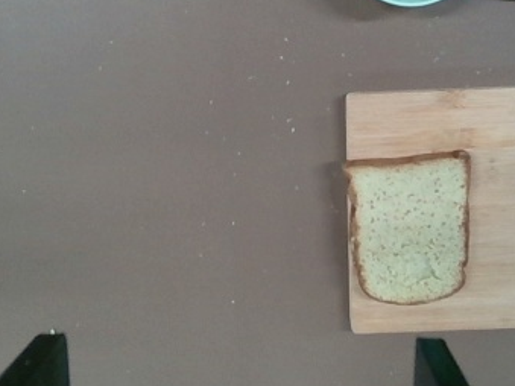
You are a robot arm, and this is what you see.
To fit around the bread at (409, 202), the fingers should spread 107 millimeters.
The z-distance from the camera to the bread at (409, 202) is 532 millimeters.
